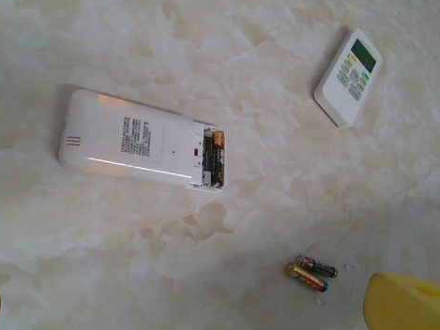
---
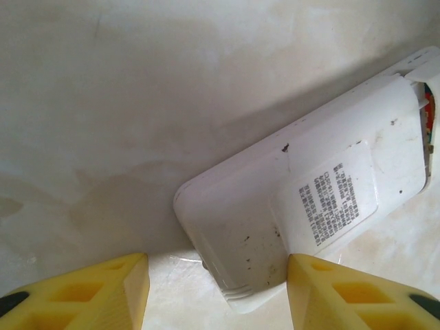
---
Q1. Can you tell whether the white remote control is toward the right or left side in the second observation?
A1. Right.

